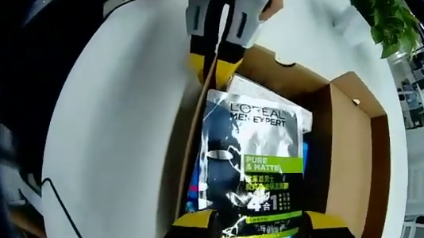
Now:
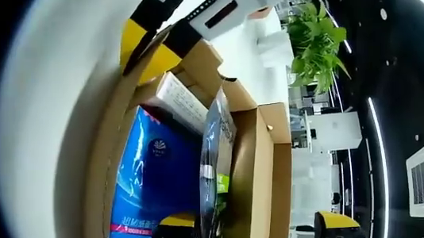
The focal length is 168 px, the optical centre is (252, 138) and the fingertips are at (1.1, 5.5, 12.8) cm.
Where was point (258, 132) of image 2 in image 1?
[335, 108]
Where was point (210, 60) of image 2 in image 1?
[265, 56]
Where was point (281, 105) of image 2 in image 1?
[351, 75]
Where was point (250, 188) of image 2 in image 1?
[329, 169]
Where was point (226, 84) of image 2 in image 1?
[289, 70]
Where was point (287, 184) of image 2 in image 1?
[387, 162]
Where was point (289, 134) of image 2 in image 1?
[380, 107]
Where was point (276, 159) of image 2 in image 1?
[374, 136]
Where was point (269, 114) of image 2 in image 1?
[348, 88]
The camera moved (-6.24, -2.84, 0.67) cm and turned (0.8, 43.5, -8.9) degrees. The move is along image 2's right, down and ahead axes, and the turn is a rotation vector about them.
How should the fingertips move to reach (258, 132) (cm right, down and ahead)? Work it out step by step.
Match in image 1: (335, 108)
Lens distortion: too large to triangulate
Estimated depth ≈ 22.6 cm
Right of the camera = (x − centre x) × depth ÷ focal length = (258 − 252) × 22.6 ÷ 168 = 0.8 cm
Down from the camera = (y − centre y) × depth ÷ focal length = (132 − 138) × 22.6 ÷ 168 = -0.8 cm
From the fingertips = (right, down, depth) − fingertips = (0.8, -0.8, 22.6) − (1.1, 5.5, 12.8) = (-0.3, -6.3, 9.8) cm
If I closed now, would that point be between the fingertips? no
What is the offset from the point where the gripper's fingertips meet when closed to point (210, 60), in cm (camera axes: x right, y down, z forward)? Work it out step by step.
Match in image 1: (265, 56)
Lens distortion: too large to triangulate
Estimated depth ≈ 14.7 cm
Right of the camera ≈ -4.1 cm
Down from the camera ≈ -7.6 cm
From the fingertips = (right, down, depth) − fingertips = (-4.1, -7.6, 14.7) − (1.1, 5.5, 12.8) = (-5.2, -13.1, 1.9) cm
If I closed now, would that point be between the fingertips? no
